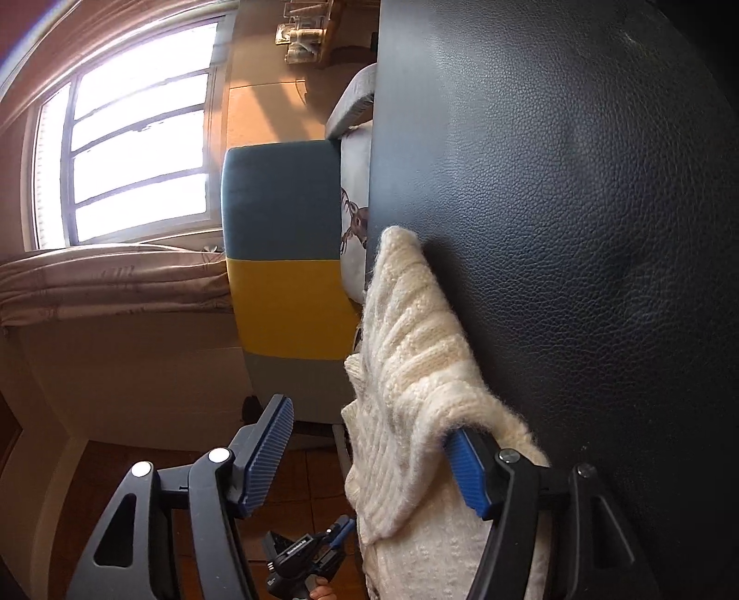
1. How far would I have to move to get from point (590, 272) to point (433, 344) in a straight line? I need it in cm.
8.6cm
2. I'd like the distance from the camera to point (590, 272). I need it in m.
0.066m
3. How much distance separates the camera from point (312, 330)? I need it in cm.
99.1cm
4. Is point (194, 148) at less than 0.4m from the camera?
no
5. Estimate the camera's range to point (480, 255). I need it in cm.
12.6cm
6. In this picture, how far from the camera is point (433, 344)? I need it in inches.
5.5in
